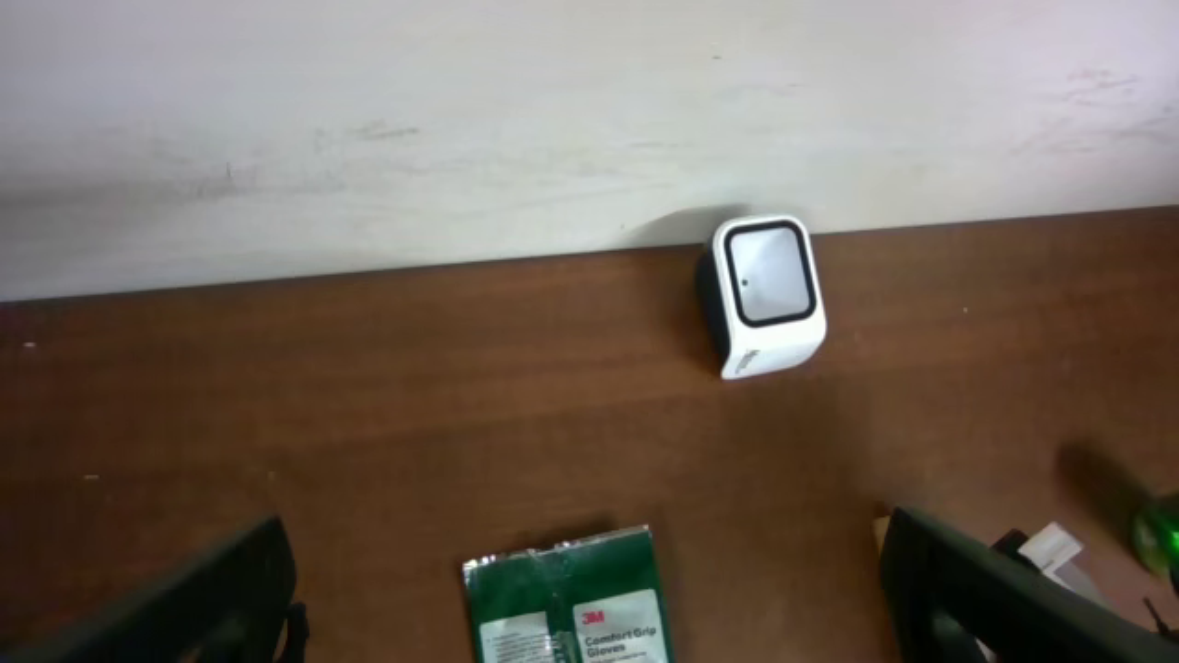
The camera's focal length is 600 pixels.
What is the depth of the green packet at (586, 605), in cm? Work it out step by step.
Physical span ≈ 14.1 cm
Opposite edges: (471, 625), (662, 593)
Span in the image = √((662 − 471)² + (625 − 593)²) = 194 px
Depth = focal length × physical span / span in the image = 600 × 14.1 / 194 = 43.6 cm
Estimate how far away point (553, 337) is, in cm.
53.5
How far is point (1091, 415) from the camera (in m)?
0.57
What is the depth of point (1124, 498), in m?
0.54
